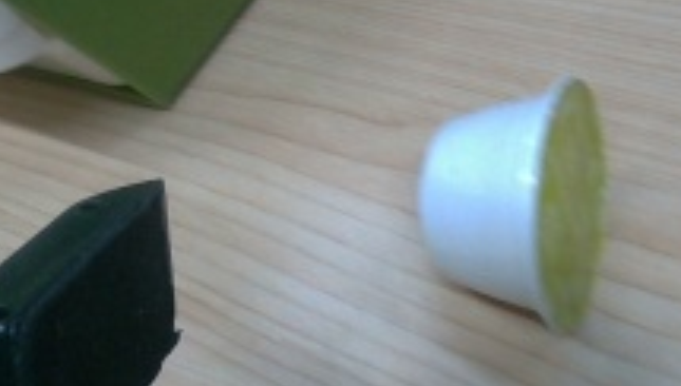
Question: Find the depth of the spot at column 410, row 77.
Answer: 0.212 m

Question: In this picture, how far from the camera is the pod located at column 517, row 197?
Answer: 0.124 m

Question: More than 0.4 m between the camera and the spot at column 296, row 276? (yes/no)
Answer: no

